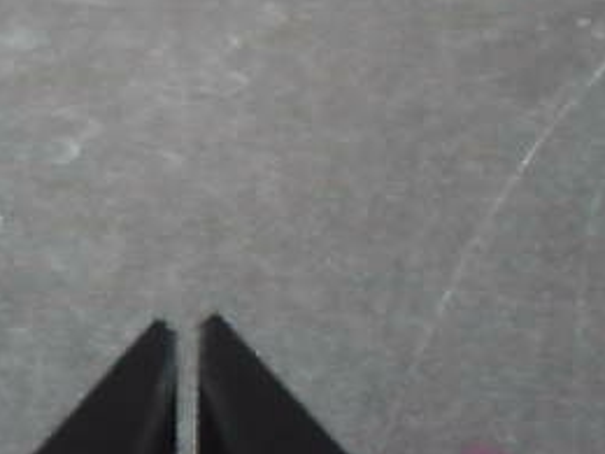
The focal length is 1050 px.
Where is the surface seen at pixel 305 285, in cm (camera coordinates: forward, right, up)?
(30.3, 0.1, -1.6)

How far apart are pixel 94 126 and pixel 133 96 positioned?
0.023 meters

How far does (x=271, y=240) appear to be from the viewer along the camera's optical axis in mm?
316

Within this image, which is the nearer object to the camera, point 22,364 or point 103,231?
point 22,364

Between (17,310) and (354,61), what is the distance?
17.0 centimetres

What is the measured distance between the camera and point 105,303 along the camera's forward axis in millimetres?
292

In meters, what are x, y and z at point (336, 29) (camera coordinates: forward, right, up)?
(0.414, 0.014, 0.078)

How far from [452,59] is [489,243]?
10.4 cm

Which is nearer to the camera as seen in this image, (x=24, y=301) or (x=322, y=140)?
(x=24, y=301)

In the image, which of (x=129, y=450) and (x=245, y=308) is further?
(x=245, y=308)

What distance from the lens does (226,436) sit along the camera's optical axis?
0.317 ft

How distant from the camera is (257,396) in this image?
0.103m

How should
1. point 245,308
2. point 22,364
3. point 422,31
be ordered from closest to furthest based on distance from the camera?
point 22,364
point 245,308
point 422,31

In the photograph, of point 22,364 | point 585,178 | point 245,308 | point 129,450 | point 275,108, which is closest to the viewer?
point 129,450

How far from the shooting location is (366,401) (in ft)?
0.894

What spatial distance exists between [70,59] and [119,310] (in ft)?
0.449

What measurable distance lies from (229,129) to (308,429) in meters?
0.267

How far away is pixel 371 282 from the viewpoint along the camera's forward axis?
30.5cm

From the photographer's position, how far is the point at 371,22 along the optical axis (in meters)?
0.420

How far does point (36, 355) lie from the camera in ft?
0.903

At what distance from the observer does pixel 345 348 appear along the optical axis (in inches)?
11.25

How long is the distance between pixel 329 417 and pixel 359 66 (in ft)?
0.540

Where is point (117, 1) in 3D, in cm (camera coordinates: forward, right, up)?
(42.7, -7.7, 9.4)
